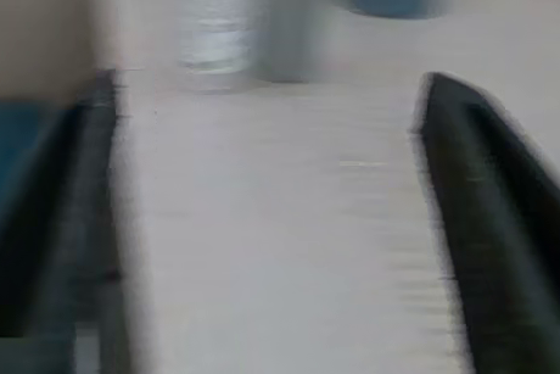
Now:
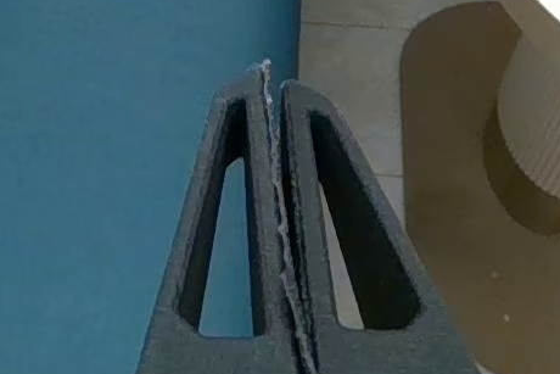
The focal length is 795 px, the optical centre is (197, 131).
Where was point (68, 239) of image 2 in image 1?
out of view
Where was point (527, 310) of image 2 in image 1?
out of view
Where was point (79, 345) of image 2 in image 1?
out of view
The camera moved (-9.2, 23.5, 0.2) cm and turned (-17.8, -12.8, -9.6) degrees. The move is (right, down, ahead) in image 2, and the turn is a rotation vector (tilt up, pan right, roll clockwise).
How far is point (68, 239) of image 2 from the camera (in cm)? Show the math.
Same point in image 1: out of view, so can't triangulate
Depth ≈ 63.4 cm
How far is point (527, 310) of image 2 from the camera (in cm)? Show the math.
Same point in image 1: out of view, so can't triangulate
Depth ≈ 103.9 cm
